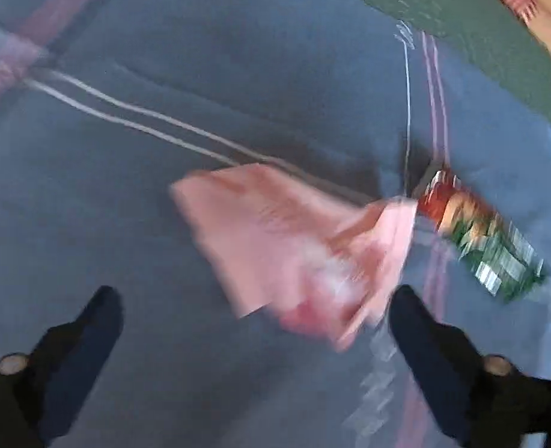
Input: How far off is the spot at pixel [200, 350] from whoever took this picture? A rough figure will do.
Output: about 18 cm
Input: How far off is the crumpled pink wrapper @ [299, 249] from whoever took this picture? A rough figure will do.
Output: about 18 cm
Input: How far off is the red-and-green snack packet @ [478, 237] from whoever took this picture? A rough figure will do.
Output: about 25 cm
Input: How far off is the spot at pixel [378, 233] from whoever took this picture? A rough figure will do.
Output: about 20 cm
